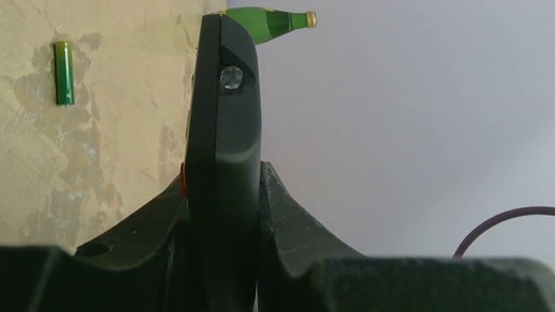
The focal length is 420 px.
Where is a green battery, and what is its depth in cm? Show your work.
Pixel: (62, 48)
Edges: (62, 41), (65, 105)
Apparent span = √((65 - 62)² + (105 - 41)²) = 64 px
Physical span ≈ 4.3 cm
Depth = focal length · physical span / apparent span = 420 · 4.3 / 64 = 28.2 cm
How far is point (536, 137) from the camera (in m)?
0.801
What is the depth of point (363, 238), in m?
0.799
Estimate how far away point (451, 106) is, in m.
0.841
